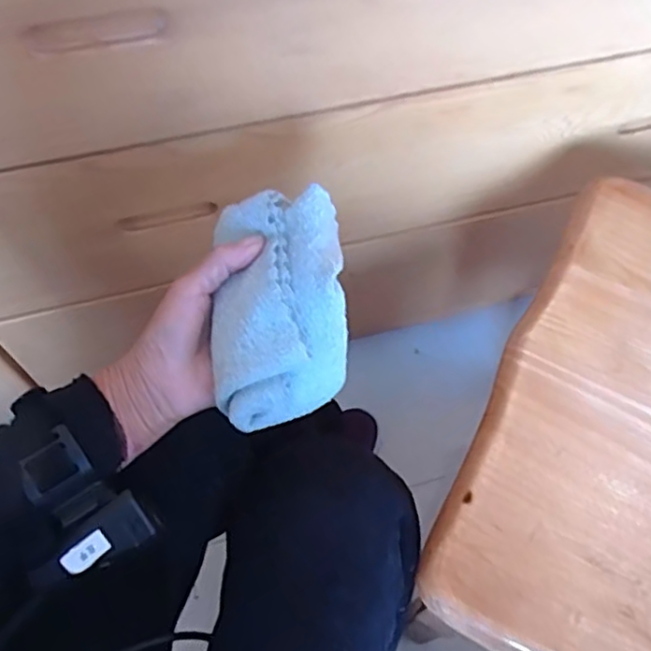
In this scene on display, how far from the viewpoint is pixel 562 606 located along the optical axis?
0.410 m

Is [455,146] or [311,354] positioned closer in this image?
[311,354]

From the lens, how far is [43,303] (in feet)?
2.167

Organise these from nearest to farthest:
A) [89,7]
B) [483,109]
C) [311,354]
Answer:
[311,354], [89,7], [483,109]

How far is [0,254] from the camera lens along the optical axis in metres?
0.583

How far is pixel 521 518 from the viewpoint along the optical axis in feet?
1.431

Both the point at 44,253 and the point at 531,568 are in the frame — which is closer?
the point at 531,568

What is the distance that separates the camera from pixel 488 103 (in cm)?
57.6

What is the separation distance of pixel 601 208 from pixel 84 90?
0.441 metres

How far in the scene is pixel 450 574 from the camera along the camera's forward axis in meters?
0.419

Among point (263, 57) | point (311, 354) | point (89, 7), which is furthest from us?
point (263, 57)

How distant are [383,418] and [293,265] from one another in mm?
548

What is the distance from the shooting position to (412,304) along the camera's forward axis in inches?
33.58

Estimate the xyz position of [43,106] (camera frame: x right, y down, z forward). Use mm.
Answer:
(-205, -160, 467)

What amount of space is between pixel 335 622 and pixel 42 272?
42.2cm

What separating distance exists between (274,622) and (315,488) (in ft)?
0.275

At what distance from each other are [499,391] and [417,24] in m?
0.288

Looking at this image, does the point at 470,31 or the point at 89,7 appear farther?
the point at 470,31

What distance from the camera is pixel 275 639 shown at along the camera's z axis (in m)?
0.407

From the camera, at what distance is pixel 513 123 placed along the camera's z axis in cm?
60.9

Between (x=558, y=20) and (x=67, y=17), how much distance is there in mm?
378

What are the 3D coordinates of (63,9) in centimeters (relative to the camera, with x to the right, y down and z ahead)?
(-16.8, -20.2, 40.7)

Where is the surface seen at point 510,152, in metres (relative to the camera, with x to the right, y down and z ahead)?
(0.191, -0.178, 0.646)
